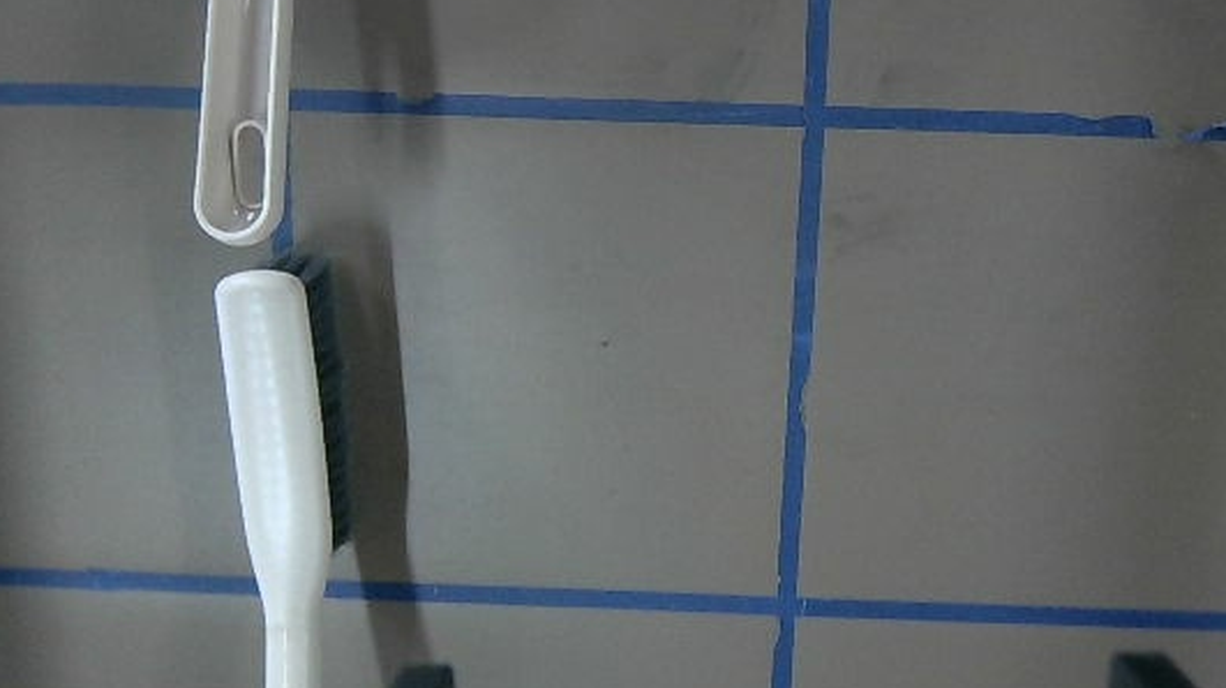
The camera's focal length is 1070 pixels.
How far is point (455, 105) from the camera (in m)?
0.483
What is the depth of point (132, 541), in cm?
52.3
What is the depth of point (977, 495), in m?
0.512
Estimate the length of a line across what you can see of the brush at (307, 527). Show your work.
Real span ≈ 4.7 cm
Endpoints: (245, 534), (346, 524)
Span in pixels = √((346 − 245)² + (534 − 524)²) = 101 px
